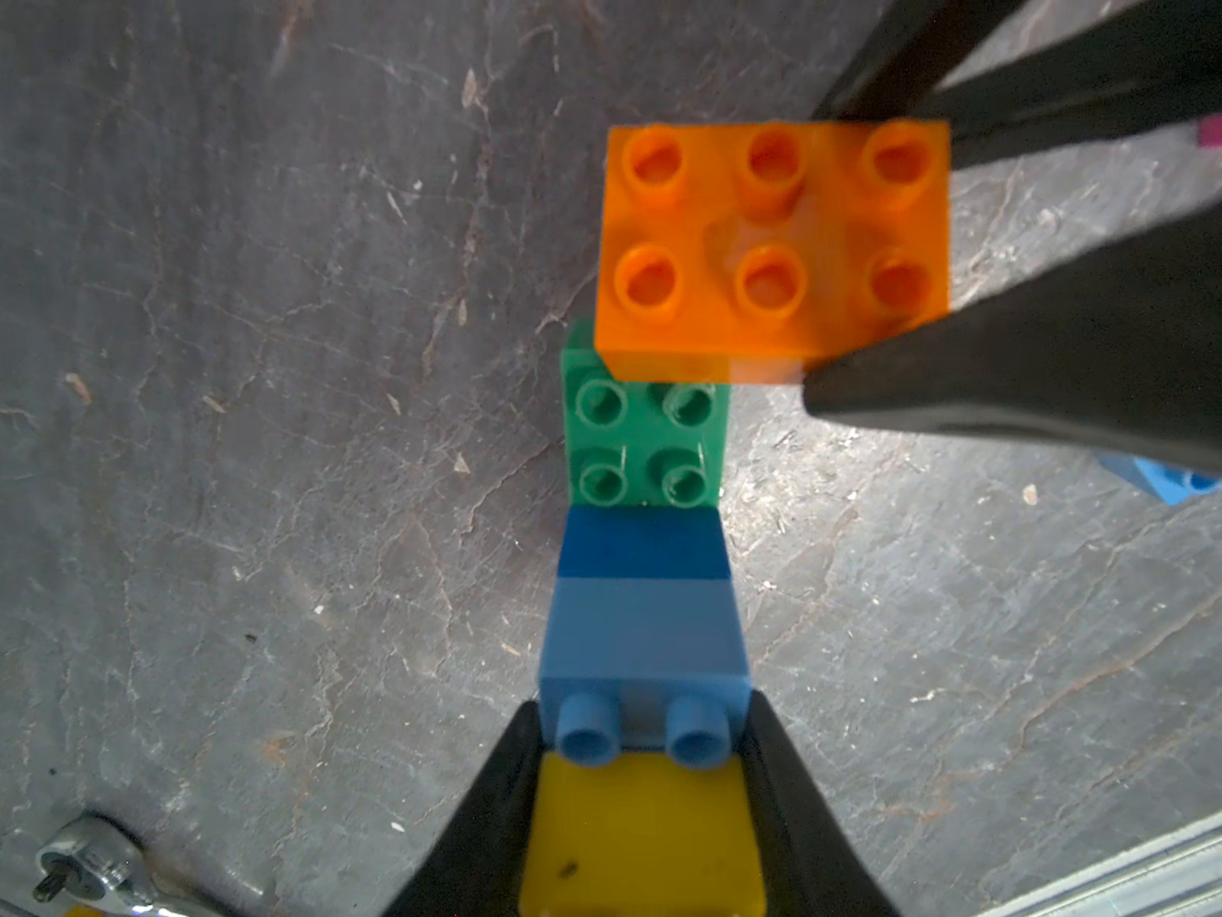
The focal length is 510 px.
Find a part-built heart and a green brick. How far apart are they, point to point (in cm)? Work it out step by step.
Part-built heart: pixel (640, 629), depth ≈ 8.1 cm
Green brick: pixel (647, 445), depth ≈ 9.9 cm
Difference in the image plane ≈ 2.7 cm
Depth difference = 9.9 − 8.1 = 1.8 cm
Straight-line distance = √(difference in the image plane² + depth difference²) = √(2.7² + 1.8²) = 3.2 cm
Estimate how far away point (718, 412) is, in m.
0.098
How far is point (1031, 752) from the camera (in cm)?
18.3
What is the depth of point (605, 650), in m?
0.078
